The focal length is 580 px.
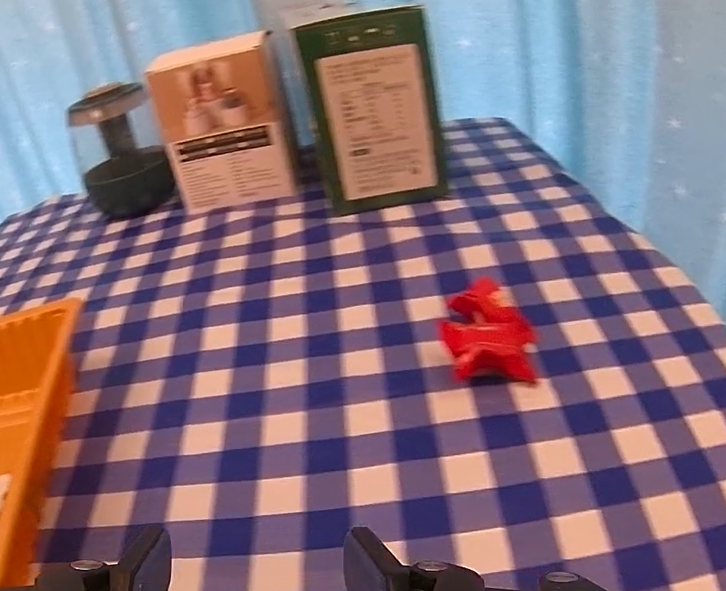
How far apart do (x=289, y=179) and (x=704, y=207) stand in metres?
0.674

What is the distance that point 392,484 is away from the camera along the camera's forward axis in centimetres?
33.3

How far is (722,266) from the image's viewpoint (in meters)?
0.890

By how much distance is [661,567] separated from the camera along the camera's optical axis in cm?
26.0

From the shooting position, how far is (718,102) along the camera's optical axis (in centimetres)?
75.2

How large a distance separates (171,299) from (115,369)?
0.311 feet

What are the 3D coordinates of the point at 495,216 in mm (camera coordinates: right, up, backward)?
(131, 80, -571)

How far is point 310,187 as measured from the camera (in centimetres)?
68.6

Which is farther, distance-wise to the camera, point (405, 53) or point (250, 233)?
point (250, 233)

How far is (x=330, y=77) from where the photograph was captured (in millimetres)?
537

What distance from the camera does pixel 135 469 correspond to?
14.25 inches

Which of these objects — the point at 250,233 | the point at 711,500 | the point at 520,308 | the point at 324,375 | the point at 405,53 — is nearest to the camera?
the point at 711,500

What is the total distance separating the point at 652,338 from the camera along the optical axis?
1.340 feet

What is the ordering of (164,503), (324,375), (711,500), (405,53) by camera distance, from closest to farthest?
(711,500) < (164,503) < (324,375) < (405,53)

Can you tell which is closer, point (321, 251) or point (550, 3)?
point (321, 251)

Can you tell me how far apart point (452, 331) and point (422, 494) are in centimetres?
11.3

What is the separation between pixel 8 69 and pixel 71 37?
173 millimetres

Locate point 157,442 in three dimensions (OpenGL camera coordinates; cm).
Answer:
(-14.1, -10.0, -38.1)

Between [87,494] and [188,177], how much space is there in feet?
1.376

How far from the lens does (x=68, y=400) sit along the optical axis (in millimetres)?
416

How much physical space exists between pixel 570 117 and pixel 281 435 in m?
0.740

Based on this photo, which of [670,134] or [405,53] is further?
[670,134]

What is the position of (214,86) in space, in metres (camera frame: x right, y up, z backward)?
(-0.153, 0.234, -0.608)
